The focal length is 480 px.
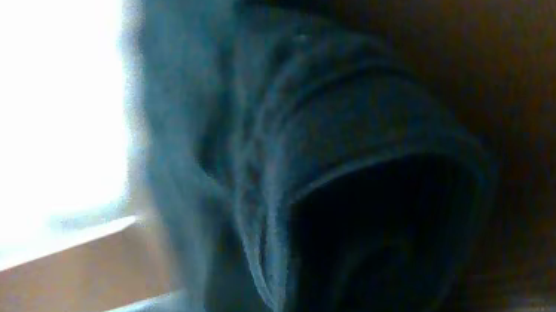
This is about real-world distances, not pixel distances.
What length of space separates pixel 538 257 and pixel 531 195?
0.010m

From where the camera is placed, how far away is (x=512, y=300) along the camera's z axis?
0.264 ft

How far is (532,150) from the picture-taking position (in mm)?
69

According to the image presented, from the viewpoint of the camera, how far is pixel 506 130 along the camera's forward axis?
0.237 ft

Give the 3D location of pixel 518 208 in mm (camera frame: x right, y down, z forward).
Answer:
(38, 8, 74)

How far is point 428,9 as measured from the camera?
0.081 m

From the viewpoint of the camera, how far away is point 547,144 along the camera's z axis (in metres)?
0.066

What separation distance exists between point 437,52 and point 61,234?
1.099 meters

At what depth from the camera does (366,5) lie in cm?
9.6

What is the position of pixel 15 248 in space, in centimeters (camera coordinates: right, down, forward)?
(-53.6, 19.1, 101.6)

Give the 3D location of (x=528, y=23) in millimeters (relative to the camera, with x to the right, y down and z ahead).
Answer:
(34, -18, 64)

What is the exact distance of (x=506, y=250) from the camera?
0.258 feet

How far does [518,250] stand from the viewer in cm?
7.6

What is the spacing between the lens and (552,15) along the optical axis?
6.1cm
